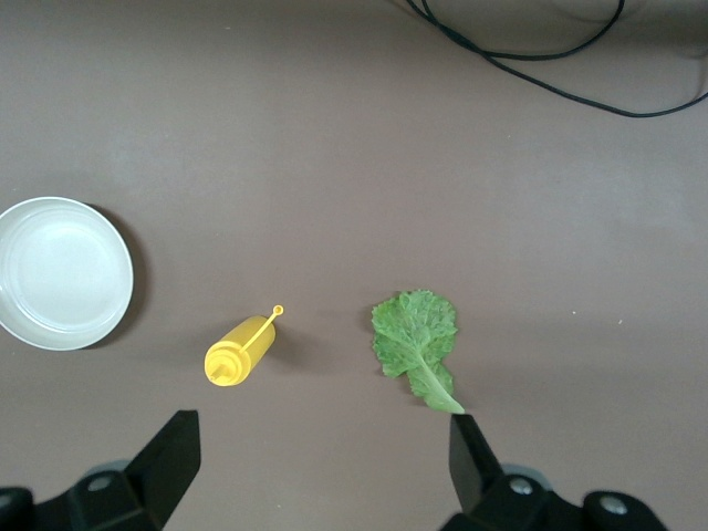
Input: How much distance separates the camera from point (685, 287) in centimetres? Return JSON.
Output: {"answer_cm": 56.9}
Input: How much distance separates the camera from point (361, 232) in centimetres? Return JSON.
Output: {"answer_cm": 56.3}
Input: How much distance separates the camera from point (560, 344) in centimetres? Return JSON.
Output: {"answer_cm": 57.7}
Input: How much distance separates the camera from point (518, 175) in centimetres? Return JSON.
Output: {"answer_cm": 55.4}
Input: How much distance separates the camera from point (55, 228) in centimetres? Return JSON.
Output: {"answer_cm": 55.6}
